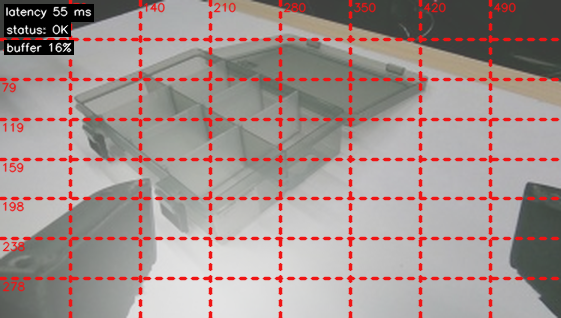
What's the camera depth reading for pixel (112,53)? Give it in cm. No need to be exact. 51
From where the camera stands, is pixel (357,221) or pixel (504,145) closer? pixel (357,221)
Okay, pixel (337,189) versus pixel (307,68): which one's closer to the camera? pixel (337,189)
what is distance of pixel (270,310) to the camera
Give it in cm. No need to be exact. 20
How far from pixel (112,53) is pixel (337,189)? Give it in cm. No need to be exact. 40
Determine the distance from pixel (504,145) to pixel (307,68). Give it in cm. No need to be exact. 22
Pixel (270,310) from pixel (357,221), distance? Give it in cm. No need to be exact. 8
